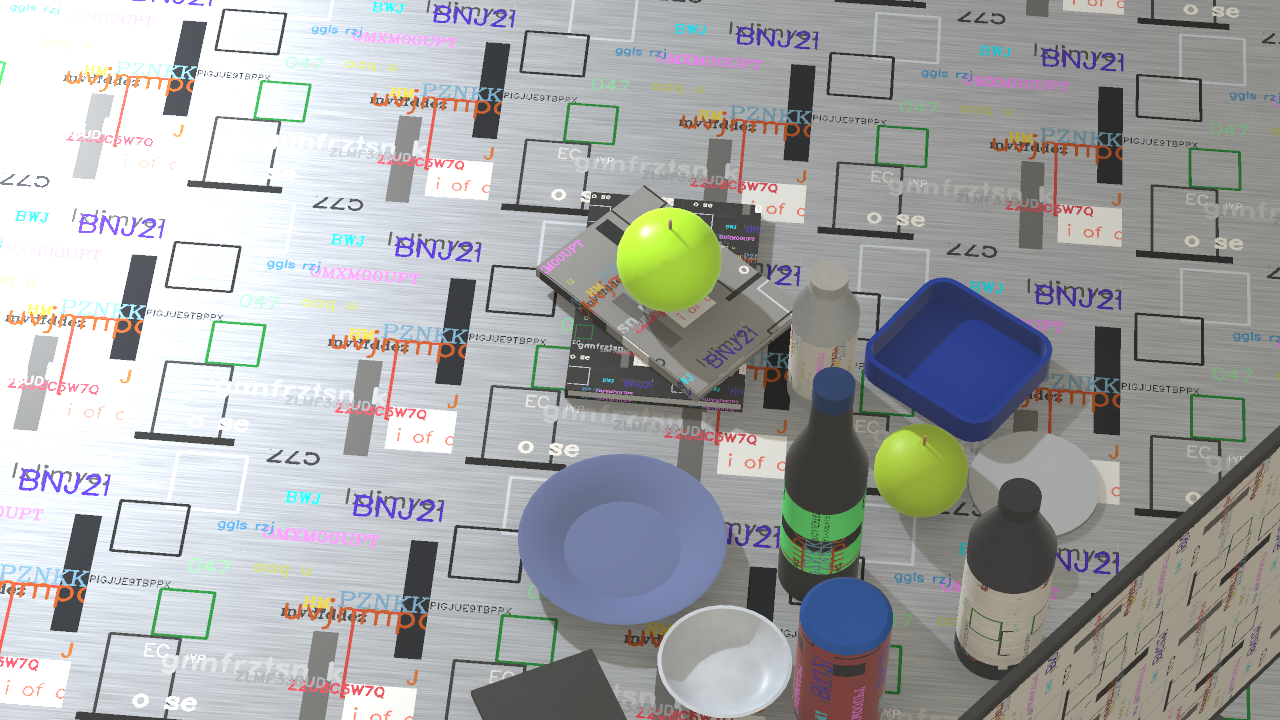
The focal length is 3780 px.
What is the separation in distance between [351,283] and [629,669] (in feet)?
1.392

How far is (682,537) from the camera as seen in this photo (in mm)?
2838

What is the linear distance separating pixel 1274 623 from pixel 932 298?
472 millimetres

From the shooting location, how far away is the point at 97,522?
2846mm

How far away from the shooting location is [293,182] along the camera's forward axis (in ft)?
10.023

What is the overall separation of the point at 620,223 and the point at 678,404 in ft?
0.564

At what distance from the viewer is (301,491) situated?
2.866 m

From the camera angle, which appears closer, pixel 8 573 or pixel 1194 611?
pixel 1194 611

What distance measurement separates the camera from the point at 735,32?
316.3 centimetres

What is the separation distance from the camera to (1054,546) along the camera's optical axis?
2.678 meters

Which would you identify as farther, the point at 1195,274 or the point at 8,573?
the point at 1195,274

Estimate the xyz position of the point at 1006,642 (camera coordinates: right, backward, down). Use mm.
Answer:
(265, -2729, 204)

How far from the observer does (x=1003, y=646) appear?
2.733 meters

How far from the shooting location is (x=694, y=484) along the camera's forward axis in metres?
2.852

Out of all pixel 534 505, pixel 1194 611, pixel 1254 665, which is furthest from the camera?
pixel 534 505

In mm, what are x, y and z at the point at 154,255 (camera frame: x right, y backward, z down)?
(-386, -3006, -83)

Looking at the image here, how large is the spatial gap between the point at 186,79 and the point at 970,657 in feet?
2.769
